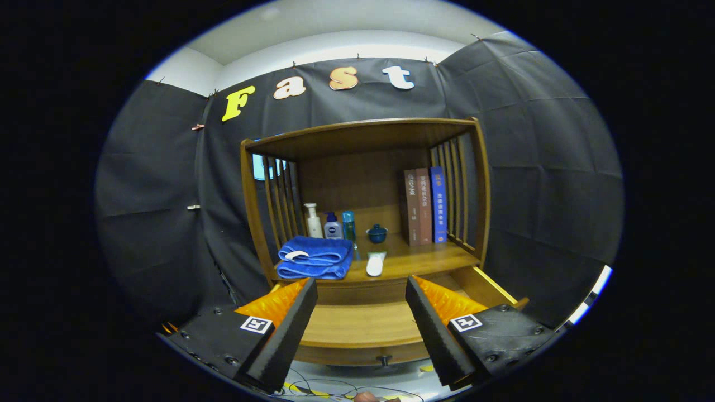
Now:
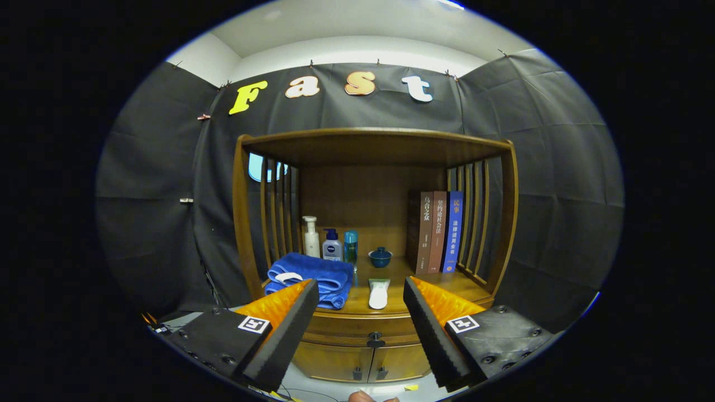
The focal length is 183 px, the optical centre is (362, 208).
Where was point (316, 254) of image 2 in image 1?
[319, 236]
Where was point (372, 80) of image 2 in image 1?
[354, 74]
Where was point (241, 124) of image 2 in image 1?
[235, 129]
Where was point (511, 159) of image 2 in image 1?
[477, 134]
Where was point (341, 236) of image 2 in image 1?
[339, 218]
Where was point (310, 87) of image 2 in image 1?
[297, 87]
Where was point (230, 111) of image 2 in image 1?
[223, 118]
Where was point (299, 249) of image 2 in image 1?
[303, 233]
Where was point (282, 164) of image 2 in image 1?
[281, 160]
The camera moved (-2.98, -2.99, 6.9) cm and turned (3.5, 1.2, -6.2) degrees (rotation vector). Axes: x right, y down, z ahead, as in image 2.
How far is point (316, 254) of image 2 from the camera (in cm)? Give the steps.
In image 1: (319, 236)
Lens distortion: too large to triangulate
Depth by eye ≈ 51.3 cm
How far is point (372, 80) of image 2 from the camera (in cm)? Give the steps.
In image 1: (354, 74)
Lens distortion: too large to triangulate
Depth by eye ≈ 96.0 cm
